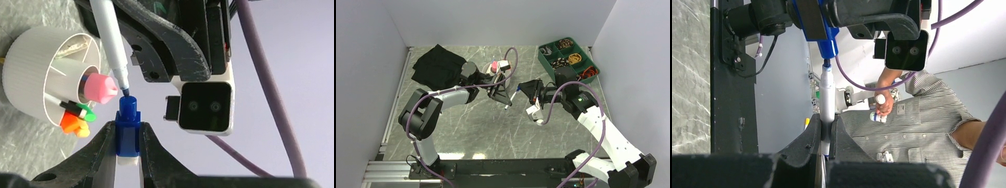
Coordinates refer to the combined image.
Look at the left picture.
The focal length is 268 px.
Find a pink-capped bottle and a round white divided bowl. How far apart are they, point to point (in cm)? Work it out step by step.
Pink-capped bottle: pixel (99, 86), depth ~ 38.5 cm
Round white divided bowl: pixel (33, 76), depth ~ 35.5 cm
Difference in the image plane ~ 8.5 cm
Depth difference = 38.5 - 35.5 = 3.0 cm
Straight-line distance = sqrt(difference in the image plane**2 + depth difference**2) = sqrt(8.5**2 + 3.0**2) = 9.0 cm
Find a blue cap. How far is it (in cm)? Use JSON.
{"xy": [128, 118], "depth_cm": 13.5}
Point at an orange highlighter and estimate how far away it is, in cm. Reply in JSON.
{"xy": [74, 126], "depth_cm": 40.6}
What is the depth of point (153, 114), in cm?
68.7
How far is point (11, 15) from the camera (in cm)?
38.6
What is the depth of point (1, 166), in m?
0.450
